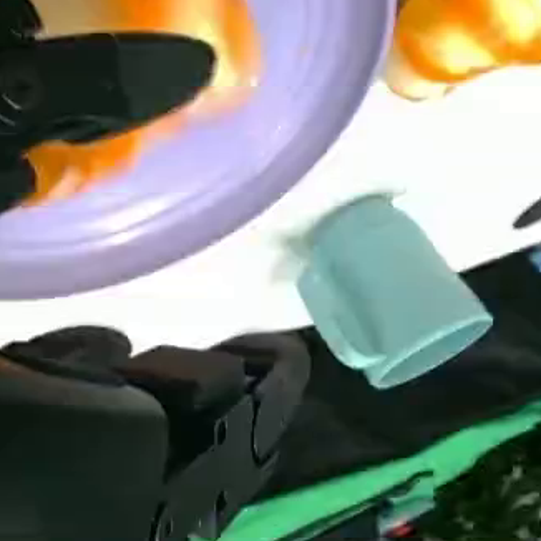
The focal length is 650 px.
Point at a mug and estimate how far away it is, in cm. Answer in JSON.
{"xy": [389, 304], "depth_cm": 35.4}
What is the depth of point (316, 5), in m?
0.228
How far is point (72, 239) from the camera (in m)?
0.283
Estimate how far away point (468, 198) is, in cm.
46.6
